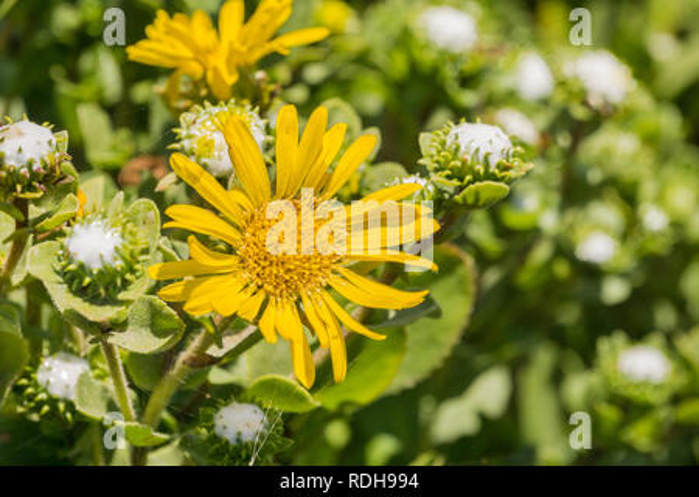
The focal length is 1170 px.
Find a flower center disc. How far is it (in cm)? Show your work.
Pixel: (281, 255)
Opposite edges: (247, 224), (322, 286)
Size in pixels = sqrt((322 - 247)**2 + (286 - 224)**2) = 97 px
Physical size ~ 1.6 cm
Distance from the camera = focal length * physical size / size in pixels = 1170 * 1.6 / 97 = 19.3 cm
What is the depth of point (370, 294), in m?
0.189
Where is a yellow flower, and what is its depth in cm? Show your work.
Pixel: (305, 267)
Opposite edges: (168, 208), (435, 267)
Size in pixels = sqrt((435 - 168)**2 + (267 - 208)**2) = 273 px
Physical size ~ 4.4 cm
Distance from the camera = focal length * physical size / size in pixels = 1170 * 4.4 / 273 = 18.9 cm
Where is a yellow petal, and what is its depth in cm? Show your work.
Pixel: (373, 292)
Opposite edges: (330, 280), (421, 302)
Size in pixels = sqrt((421 - 330)**2 + (302 - 280)**2) = 94 px
Physical size ~ 1.5 cm
Distance from the camera = focal length * physical size / size in pixels = 1170 * 1.5 / 94 = 18.7 cm
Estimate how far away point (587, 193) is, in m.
0.285
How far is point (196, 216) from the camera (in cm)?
17.9
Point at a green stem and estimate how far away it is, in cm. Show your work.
Pixel: (174, 378)
Opposite edges: (143, 423), (207, 331)
Size in pixels = sqrt((207 - 143)**2 + (423 - 331)**2) = 112 px
Physical size ~ 1.9 cm
Distance from the camera = focal length * physical size / size in pixels = 1170 * 1.9 / 112 = 19.8 cm
